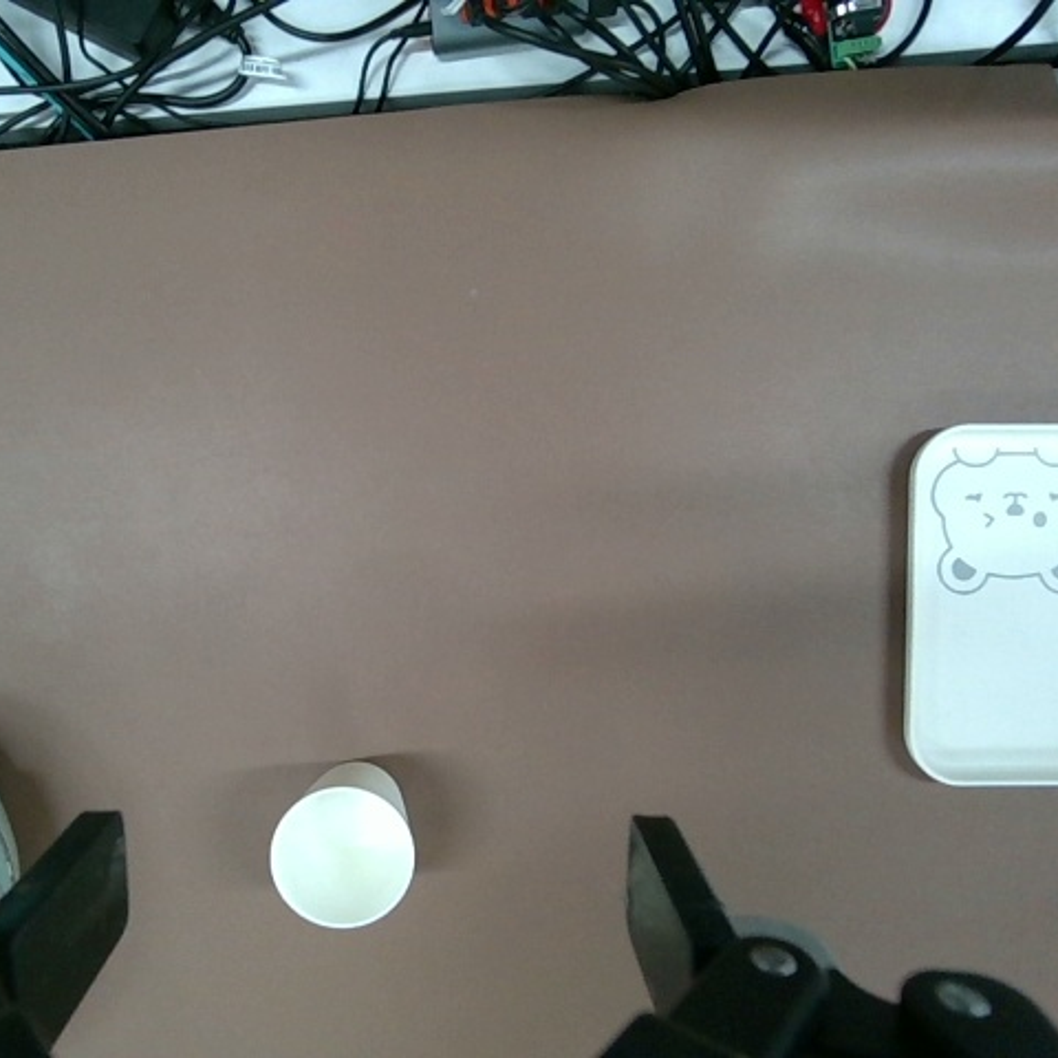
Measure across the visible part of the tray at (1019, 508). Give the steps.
Actual size ≈ 22.1 cm
Edge pixels: (1017, 426), (1017, 783)
Size in the image = 783 − 426 = 357 px
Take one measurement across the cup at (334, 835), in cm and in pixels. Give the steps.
Actual size ≈ 7.5 cm
Edge pixels: (299, 800), (398, 900)
Size in the image = √((398 − 299)² + (900 − 800)²) = 141 px
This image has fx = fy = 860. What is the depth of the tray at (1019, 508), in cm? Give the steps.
Distance = focal length × actual size ÷ size in the image = 860 × 22.1 ÷ 357 = 53.2 cm
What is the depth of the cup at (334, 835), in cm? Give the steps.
Distance = focal length × actual size ÷ size in the image = 860 × 7.5 ÷ 141 = 45.7 cm
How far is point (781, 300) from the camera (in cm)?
52.2
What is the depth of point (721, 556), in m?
0.528
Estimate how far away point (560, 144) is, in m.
0.521
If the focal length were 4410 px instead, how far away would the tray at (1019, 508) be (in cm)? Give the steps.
Distance = focal length × actual size ÷ size in the image = 4410 × 22.1 ÷ 357 = 273.0 cm
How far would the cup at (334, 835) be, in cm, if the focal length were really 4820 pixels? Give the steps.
Distance = focal length × actual size ÷ size in the image = 4820 × 7.5 ÷ 141 = 256.4 cm
